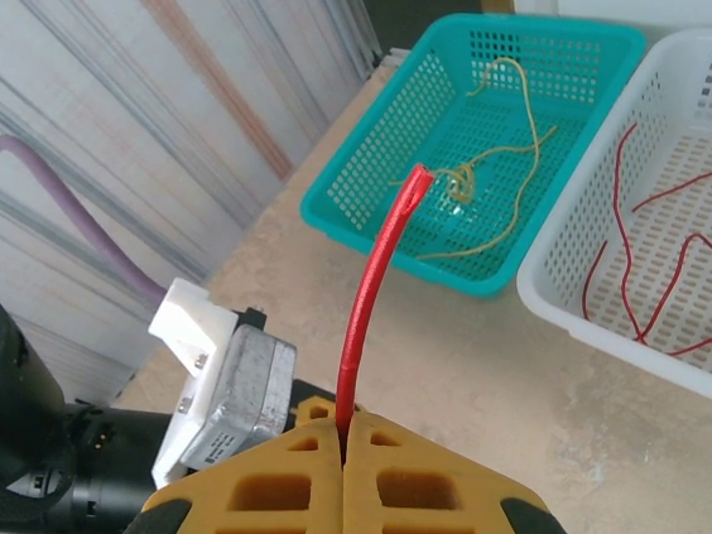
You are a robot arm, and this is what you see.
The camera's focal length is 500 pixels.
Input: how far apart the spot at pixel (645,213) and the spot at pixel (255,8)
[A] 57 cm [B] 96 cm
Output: A
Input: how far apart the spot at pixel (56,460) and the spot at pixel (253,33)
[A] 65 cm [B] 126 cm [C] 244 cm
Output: A
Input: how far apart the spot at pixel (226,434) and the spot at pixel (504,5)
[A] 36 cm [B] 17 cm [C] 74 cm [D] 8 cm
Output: C
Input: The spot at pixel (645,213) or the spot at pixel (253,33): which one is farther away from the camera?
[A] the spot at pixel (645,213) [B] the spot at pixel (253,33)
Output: B
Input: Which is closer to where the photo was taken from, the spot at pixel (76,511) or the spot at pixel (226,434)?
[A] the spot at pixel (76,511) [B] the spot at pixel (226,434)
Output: B
